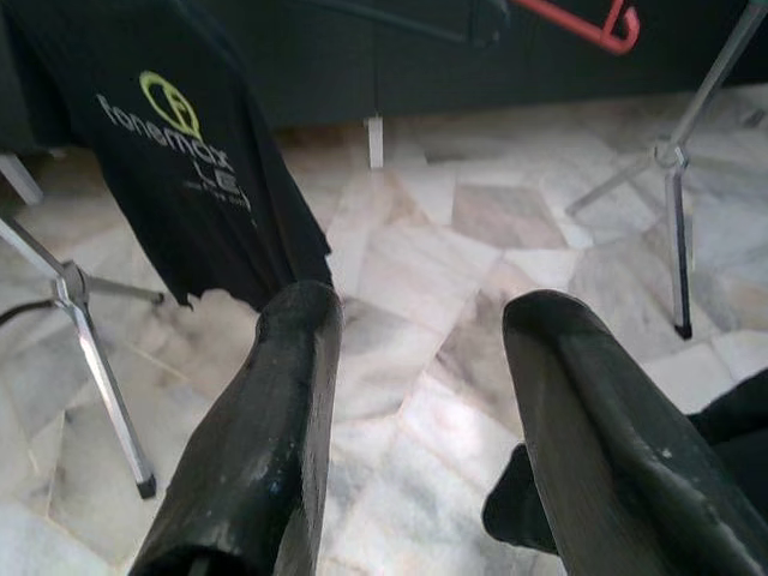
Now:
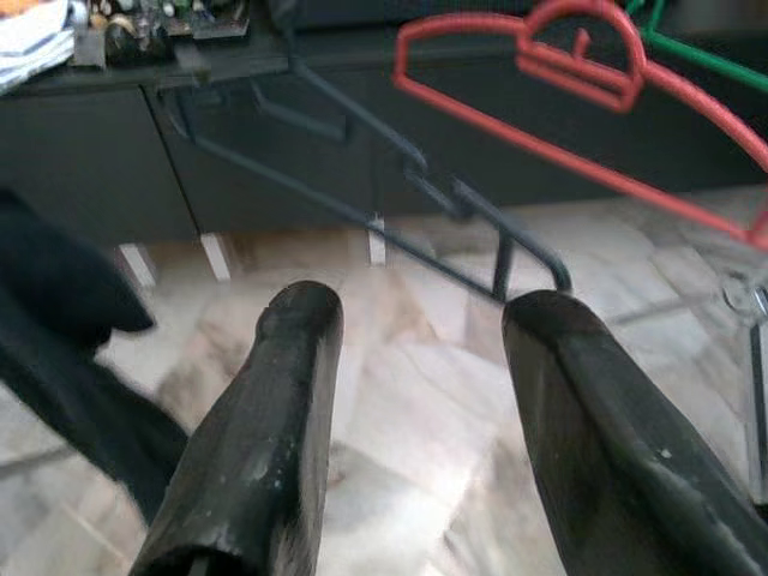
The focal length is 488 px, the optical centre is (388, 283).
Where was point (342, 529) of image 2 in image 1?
[354, 352]
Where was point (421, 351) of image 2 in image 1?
[416, 231]
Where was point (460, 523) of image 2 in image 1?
[448, 346]
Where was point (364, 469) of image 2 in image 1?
[370, 314]
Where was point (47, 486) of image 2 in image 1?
[111, 331]
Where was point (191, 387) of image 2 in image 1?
hidden
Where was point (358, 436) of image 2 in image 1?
[365, 292]
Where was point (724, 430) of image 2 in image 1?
[661, 282]
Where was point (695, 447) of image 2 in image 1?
on the gripper
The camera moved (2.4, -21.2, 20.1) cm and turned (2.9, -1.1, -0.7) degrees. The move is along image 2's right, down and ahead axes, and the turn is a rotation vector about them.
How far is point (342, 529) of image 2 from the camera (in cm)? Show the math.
Same point in image 1: (354, 352)
Lens distortion: small
With the camera's turn undone = (354, 352) rotated by (-2.9, 1.1, 0.7) degrees = (362, 377)
Shift in y = 377 − 529 = -152 px
Pixels from centre = 377 − 283 = 94 px
Depth = (focal length × move down − pixels from centre × move ahead) ÷ shift = (488 × (-21.2) − 94 × 20.1) ÷ (-152) = (-10345.6 − 1889.4) ÷ (-152) = -12235 ÷ (-152) = 80.5 cm
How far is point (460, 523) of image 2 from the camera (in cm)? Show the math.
Same point in image 1: (448, 346)
Lens distortion: small
With the camera's turn undone = (448, 346) rotated by (-2.9, 1.1, 0.7) degrees = (457, 372)
Shift in y = 372 − 523 = -151 px
Pixels from centre = 372 − 283 = 89 px
Depth = (focal length × move down − pixels from centre × move ahead) ÷ shift = (488 × (-21.2) − 89 × 20.1) ÷ (-151) = (-10345.6 − 1788.9) ÷ (-151) = -12134.5 ÷ (-151) = 80.4 cm
